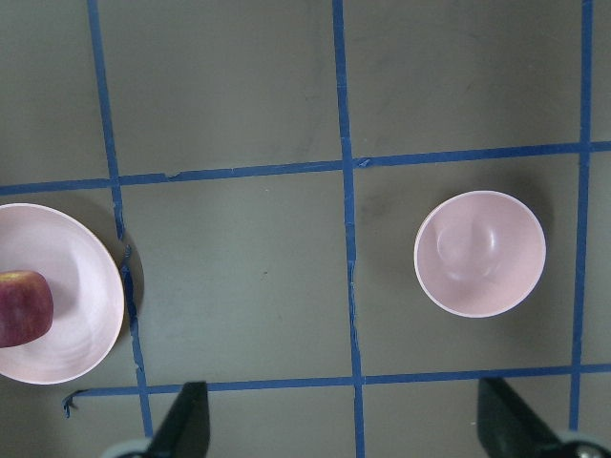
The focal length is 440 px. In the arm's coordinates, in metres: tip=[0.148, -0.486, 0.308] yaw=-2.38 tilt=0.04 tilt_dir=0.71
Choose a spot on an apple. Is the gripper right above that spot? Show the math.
Apple: pixel (26, 300)
Spot straight below the gripper: (332, 256)
Error right in the picture ≈ -0.292 m
Error up in the picture ≈ -0.027 m
Picture right, in the arm's axes = (cos(yaw), sin(yaw)) = (cos(-2.38), sin(-2.38)) = (-0.724, -0.690)
Picture up, in the arm's axes = (-sin(yaw), cos(yaw)) = (0.690, -0.724)
Move = error right × picture right + error up × picture up = -0.292 × (-0.724, -0.690) + (-0.027) × (0.690, -0.724) = (0.193, 0.221) m
Target = tip + move = (0.148, -0.486) + (0.193, 0.221) = (0.341, -0.265) m
Length of the move = √(0.193² + 0.221²) = 0.293 m
Lined up (within 0.02 m)? 0.293 ≥ 0.02, so no
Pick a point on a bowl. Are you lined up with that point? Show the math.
Bowl: pixel (480, 242)
Spot straight below the gripper: (332, 256)
Error right in the picture ≈ 0.150 m
Error up in the picture ≈ 0.012 m
Picture right, in the arm's axes = (cos(yaw), sin(yaw)) = (cos(-2.38), sin(-2.38)) = (-0.724, -0.690)
Picture up, in the arm's axes = (-sin(yaw), cos(yaw)) = (0.690, -0.724)
Move = error right × picture right + error up × picture up = 0.150 × (-0.724, -0.690) + 0.012 × (0.690, -0.724) = (-0.100, -0.112) m
Target = tip + move = (0.148, -0.486) + (-0.100, -0.112) = (0.048, -0.598) m
Length of the move = √((-0.100)² + (-0.112)²) = 0.150 m
Lined up (within 0.02 m)? 0.150 ≥ 0.02, so no
